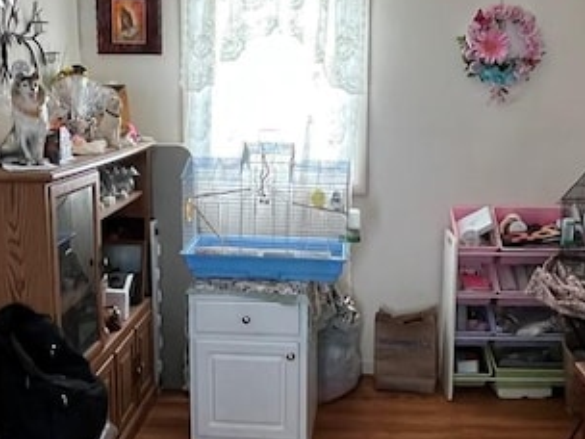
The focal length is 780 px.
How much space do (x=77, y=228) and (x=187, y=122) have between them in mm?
1242

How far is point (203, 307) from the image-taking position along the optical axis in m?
3.06

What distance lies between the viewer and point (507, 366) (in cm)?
386

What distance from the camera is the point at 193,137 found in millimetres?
3940

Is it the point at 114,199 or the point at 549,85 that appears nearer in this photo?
the point at 114,199

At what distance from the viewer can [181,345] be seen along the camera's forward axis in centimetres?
391

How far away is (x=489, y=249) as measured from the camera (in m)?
3.70

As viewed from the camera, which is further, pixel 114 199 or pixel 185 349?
pixel 185 349

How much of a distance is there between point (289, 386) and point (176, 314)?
1003 mm

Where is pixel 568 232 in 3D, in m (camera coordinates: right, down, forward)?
(1.22, 0.06, 3.46)

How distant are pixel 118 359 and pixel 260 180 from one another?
1036 millimetres

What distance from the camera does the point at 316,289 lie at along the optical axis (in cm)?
332

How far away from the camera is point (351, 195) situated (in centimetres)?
392

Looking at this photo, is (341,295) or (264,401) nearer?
(264,401)

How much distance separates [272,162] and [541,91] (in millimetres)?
1393

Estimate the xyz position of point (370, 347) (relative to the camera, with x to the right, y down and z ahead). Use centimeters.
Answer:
(41, 68, 413)

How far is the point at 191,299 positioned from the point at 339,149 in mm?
1256

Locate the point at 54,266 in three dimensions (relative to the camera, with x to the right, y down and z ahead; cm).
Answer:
(-76, 15, 250)

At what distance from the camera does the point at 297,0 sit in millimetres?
3803

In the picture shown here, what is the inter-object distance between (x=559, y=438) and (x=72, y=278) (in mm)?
2180

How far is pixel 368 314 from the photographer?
4.12 meters
